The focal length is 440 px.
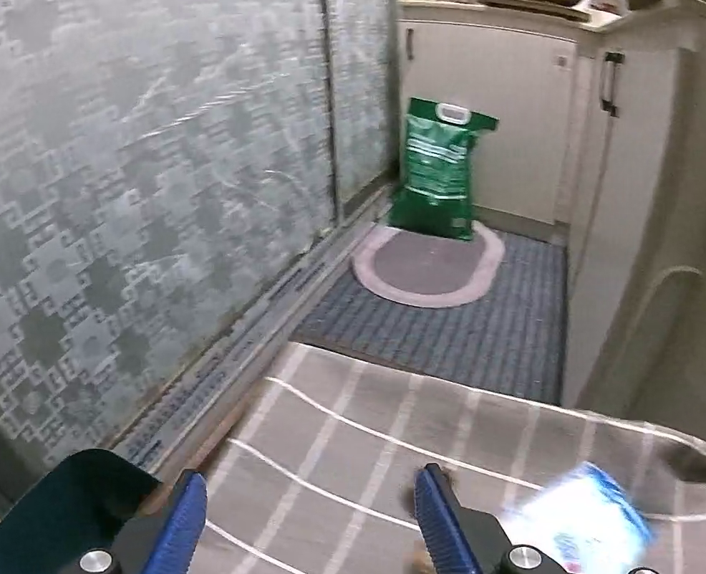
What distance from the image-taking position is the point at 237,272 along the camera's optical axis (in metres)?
0.773

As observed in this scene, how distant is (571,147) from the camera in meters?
1.163

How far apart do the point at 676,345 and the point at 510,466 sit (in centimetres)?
36.9

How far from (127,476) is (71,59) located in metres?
0.464

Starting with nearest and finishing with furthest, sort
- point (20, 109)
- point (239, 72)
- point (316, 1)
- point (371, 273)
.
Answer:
1. point (20, 109)
2. point (239, 72)
3. point (316, 1)
4. point (371, 273)

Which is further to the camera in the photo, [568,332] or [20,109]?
[568,332]

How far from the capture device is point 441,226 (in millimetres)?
1327

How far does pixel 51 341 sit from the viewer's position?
1.412 ft

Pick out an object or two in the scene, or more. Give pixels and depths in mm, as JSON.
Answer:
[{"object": "blue packet", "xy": [580, 524], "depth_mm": 138}, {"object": "checked cloth", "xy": [311, 449], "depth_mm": 199}]

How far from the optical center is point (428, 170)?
128.2 cm

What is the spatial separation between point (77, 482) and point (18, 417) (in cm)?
11.5

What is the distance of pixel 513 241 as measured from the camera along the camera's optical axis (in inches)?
53.30

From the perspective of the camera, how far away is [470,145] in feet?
4.123

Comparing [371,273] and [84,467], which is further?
[371,273]

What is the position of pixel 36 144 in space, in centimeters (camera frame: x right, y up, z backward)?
(-32.6, 16.9, -36.3)

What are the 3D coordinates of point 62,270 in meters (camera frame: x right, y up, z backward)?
(-0.334, 0.032, -0.433)

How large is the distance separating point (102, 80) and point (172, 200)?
0.211 metres

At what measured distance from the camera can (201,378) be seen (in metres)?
0.715
